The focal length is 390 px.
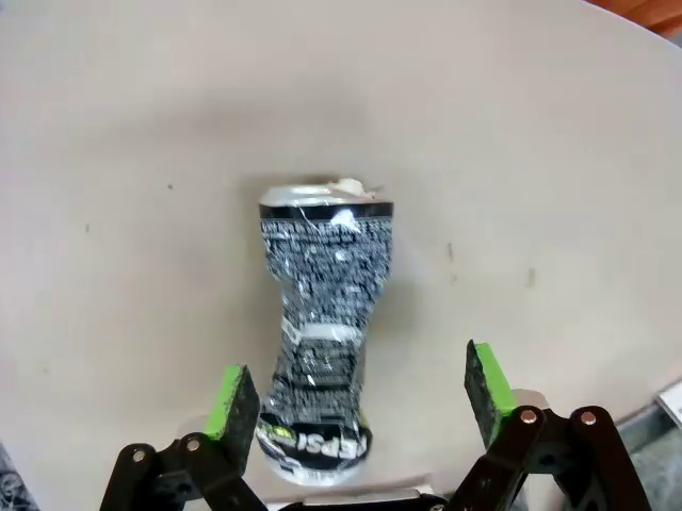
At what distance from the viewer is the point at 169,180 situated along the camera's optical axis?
6.88 inches

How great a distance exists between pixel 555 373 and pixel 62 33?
389 millimetres

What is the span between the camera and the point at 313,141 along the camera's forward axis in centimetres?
18.4

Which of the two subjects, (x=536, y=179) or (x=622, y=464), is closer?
(x=622, y=464)

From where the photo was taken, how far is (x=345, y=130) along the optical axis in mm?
185

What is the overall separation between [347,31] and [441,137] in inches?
3.00

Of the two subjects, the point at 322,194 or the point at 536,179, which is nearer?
the point at 322,194

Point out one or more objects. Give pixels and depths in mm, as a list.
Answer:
- dark can [323,335]: 156 mm

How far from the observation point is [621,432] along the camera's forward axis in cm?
26.2

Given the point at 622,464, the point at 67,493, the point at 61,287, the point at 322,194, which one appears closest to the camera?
the point at 622,464

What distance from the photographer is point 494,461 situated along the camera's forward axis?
0.251 feet

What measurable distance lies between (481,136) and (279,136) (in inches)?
4.35

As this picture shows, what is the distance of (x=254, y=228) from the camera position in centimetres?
18.7

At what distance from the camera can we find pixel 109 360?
186 mm

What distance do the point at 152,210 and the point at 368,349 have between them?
0.138 m

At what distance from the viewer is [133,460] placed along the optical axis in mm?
81

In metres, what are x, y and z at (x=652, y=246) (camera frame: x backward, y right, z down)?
(-0.241, 0.254, -0.013)

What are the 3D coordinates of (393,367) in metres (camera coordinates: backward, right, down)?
(-0.216, 0.030, 0.062)
